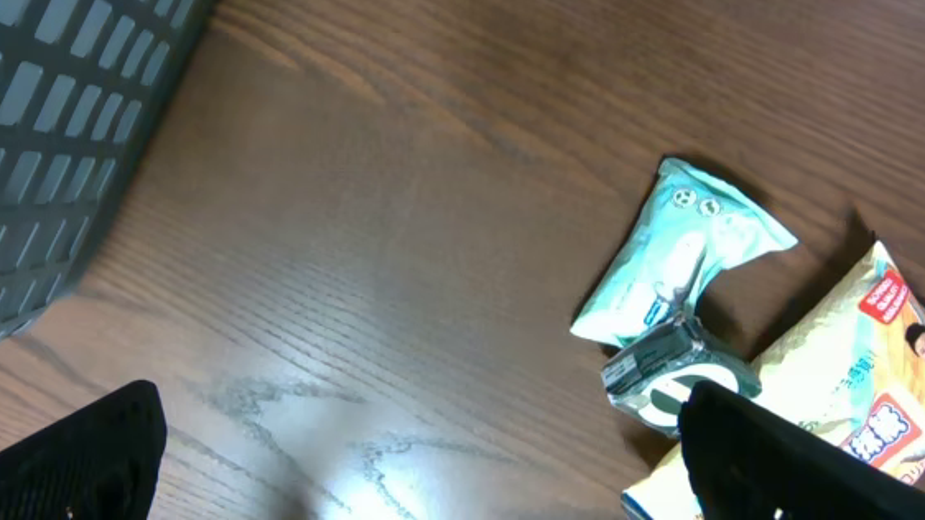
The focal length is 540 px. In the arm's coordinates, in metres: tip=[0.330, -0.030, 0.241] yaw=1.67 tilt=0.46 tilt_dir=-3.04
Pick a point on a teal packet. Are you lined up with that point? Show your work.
Teal packet: pixel (703, 231)
Where the gripper would land: (414, 280)
Offset right in the picture ≈ 0.168 m
Offset up in the picture ≈ 0.033 m
Picture right, in the arm's axes = (cos(yaw), sin(yaw)) = (cos(1.67), sin(1.67)) = (-0.099, 0.995)
Picture up, in the arm's axes = (-sin(yaw), cos(yaw)) = (-0.995, -0.099)
Move = offset right × picture right + offset up × picture up = 0.168 × (-0.099, 0.995) + 0.033 × (-0.995, -0.099) = (-0.049, 0.164) m
New position = tip + move = (0.330, -0.030) + (-0.049, 0.164) = (0.281, 0.134) m
Length of the move = √((-0.049)² + 0.164²) = 0.171 m
Lined up (within 0.02 m)? 0.171 ≥ 0.02, so no
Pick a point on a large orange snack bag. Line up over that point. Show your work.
Large orange snack bag: pixel (846, 371)
Where the gripper would land: (414, 280)
Offset right in the picture ≈ 0.237 m
Offset up in the picture ≈ -0.044 m
Picture right, in the arm's axes = (cos(yaw), sin(yaw)) = (cos(1.67), sin(1.67)) = (-0.099, 0.995)
Picture up, in the arm's axes = (-sin(yaw), cos(yaw)) = (-0.995, -0.099)
Move = offset right × picture right + offset up × picture up = 0.237 × (-0.099, 0.995) + (-0.044) × (-0.995, -0.099) = (0.020, 0.240) m
New position = tip + move = (0.330, -0.030) + (0.020, 0.240) = (0.350, 0.210) m
Length of the move = √(0.020² + 0.240²) = 0.241 m
Lined up before the move (within 0.02 m)? 0.241 ≥ 0.02, so no
